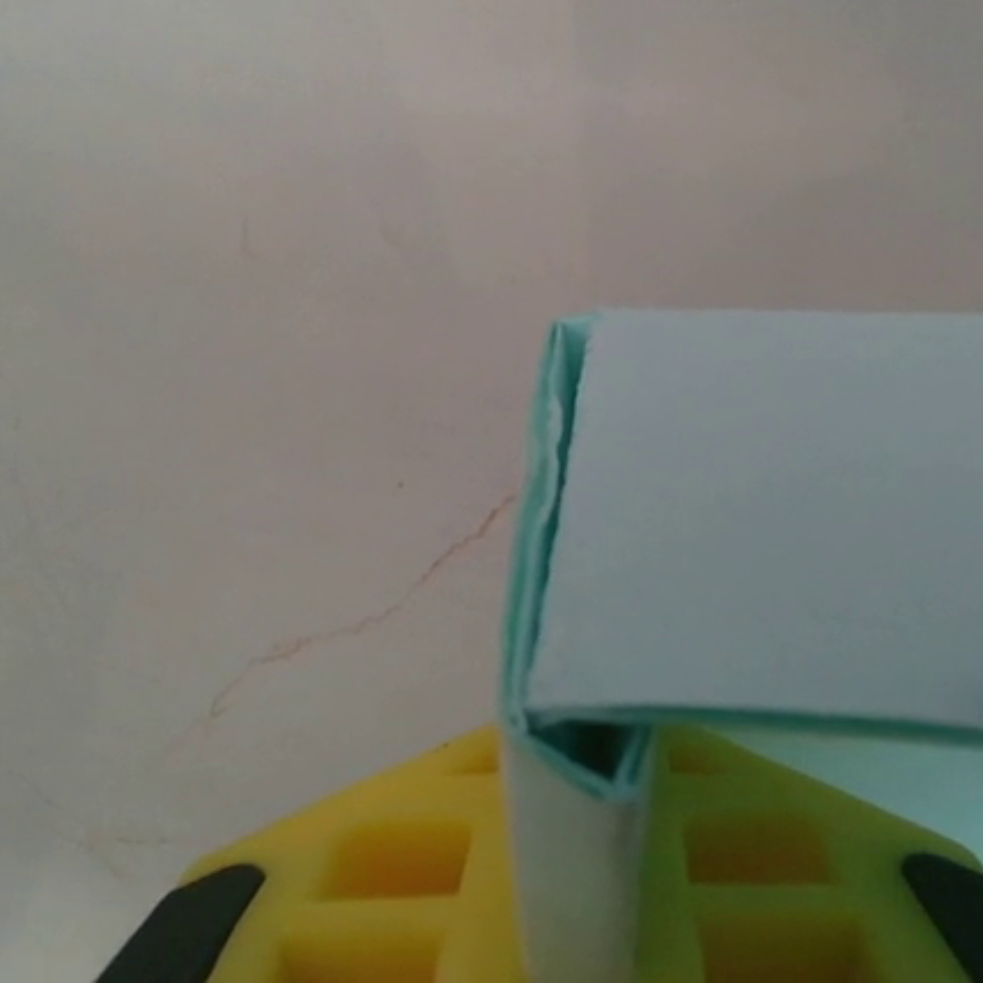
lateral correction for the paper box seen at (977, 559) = Right.
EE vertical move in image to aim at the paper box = Up.
